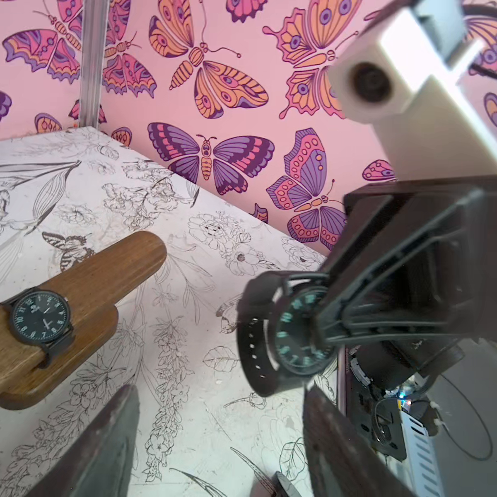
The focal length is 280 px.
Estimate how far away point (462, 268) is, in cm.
12.4
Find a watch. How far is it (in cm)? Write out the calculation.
Position in the image: (40, 325)
Edge pixels: (25, 290), (59, 354)
Apparent span = √((59 − 25)² + (354 − 290)²) = 72 px
Real span ≈ 5.5 cm
Depth = focal length × real span / apparent span = 280 × 5.5 / 72 = 21.4 cm
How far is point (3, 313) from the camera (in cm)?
21.1
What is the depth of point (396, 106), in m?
0.123
